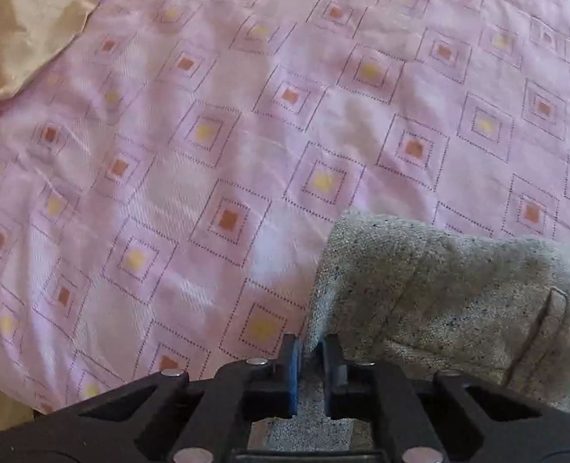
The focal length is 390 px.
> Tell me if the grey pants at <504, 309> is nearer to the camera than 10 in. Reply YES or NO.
YES.
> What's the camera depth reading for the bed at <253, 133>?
9.2 in.
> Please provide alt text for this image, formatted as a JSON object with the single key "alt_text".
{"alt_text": "A black gripper above a grey fabric item lying on a pink sheet patterned with diamonds."}
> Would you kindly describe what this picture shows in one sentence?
The picture shows the black jaws of a gripper positioned over the edge of a speckled grey garment, which rests on a pinkish-purple cloth decorated with orange and yellow squares inside dotted diamonds.
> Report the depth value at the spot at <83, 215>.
9.1 in.
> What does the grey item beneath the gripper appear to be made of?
It appears to be made of a woven or knitted textile with a speckled texture.
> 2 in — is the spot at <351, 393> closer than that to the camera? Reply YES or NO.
NO.
